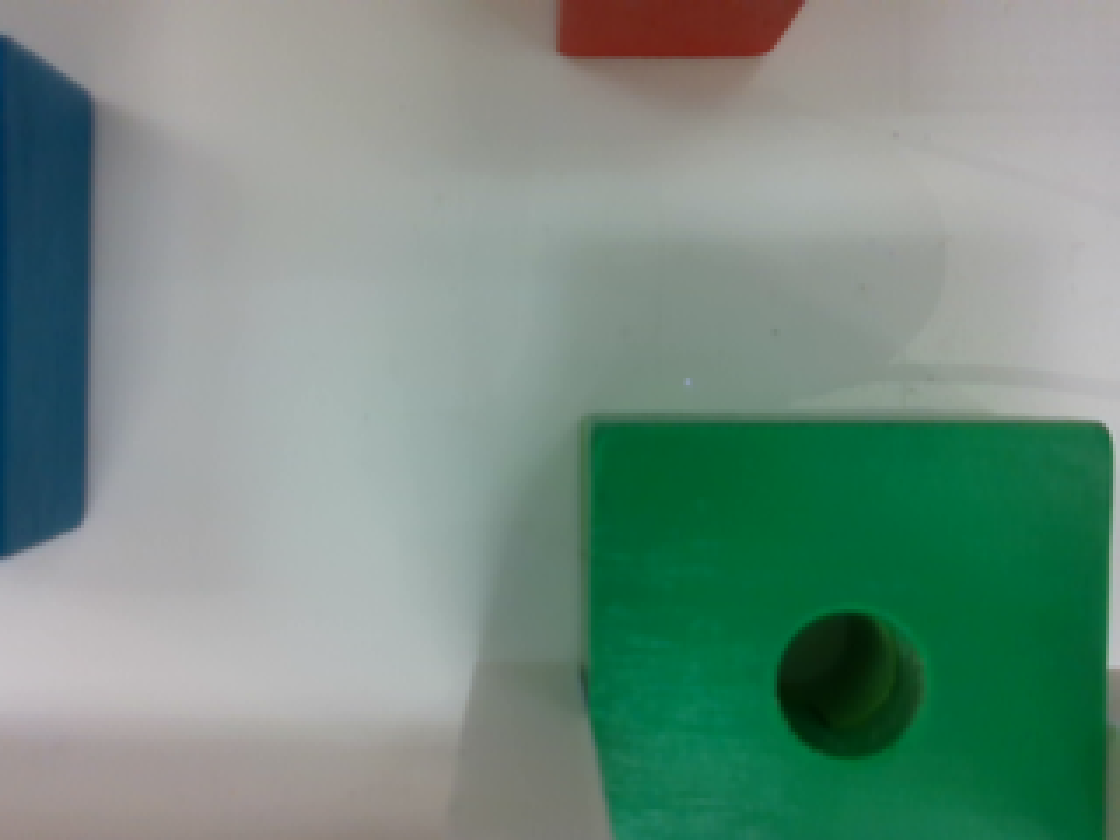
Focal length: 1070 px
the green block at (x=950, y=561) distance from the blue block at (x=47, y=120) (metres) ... 0.115
